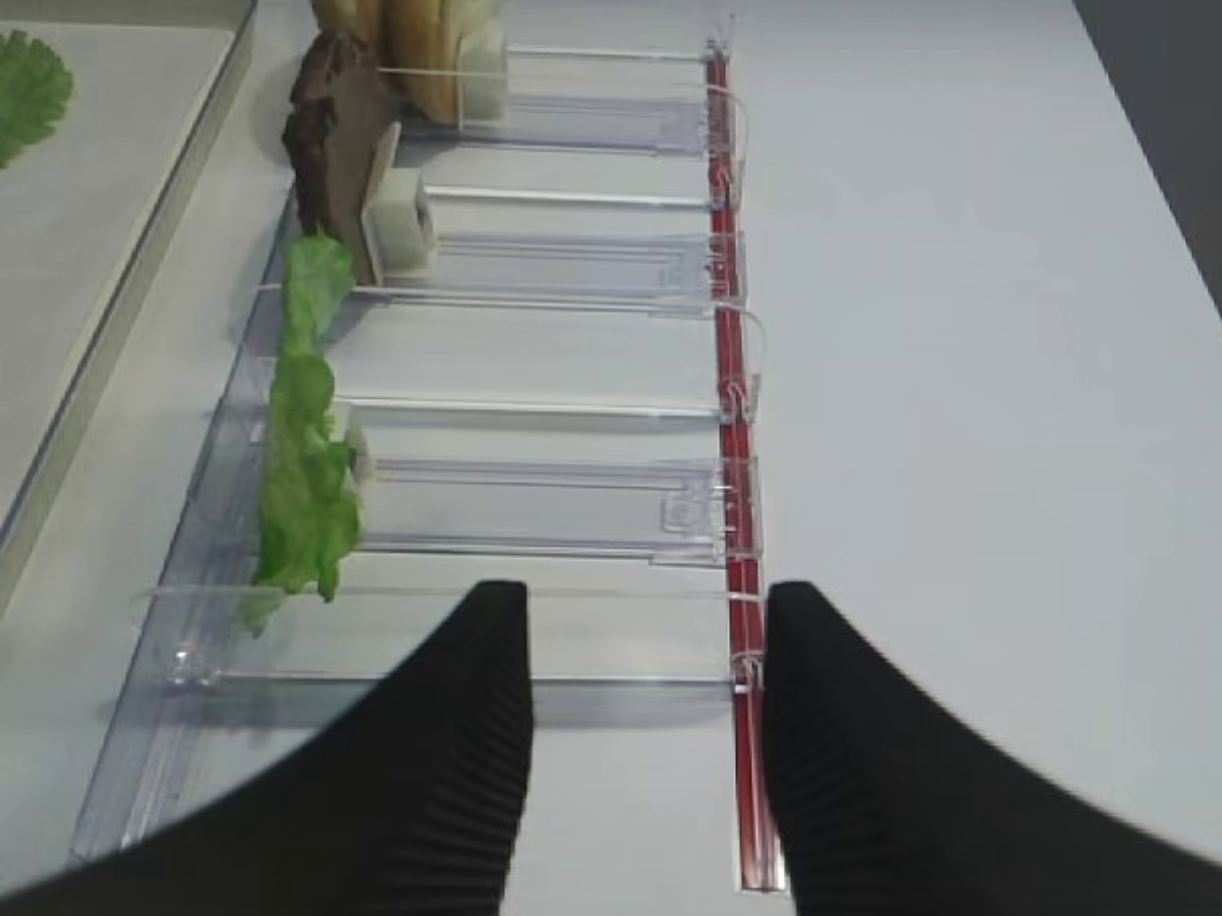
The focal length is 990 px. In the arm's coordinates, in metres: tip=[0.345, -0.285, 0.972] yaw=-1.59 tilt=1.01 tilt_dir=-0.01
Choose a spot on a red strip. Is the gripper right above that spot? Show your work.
Red strip: at (758, 842)
Spot straight below the gripper: (657, 914)
Offset right in the image ≈ 0.028 m
Offset up in the image ≈ 0.019 m
Image right, in the arm's axes = (cos(yaw), sin(yaw)) = (cos(-1.59), sin(-1.59)) = (-0.019, -1.000)
Image up, in the arm's axes = (-sin(yaw), cos(yaw)) = (1.000, -0.019)
Move = offset right · image right + offset up · image up = 0.028 · (-0.019, -1.000) + 0.019 · (1.000, -0.019) = (0.018, -0.028) m
Target = tip + move = (0.345, -0.285) + (0.018, -0.028) = (0.363, -0.313) m
Distance to move = √(0.018² + (-0.028)²) = 0.033 m
Lined up (within 0.02 m)? 0.033 ≥ 0.02, so no
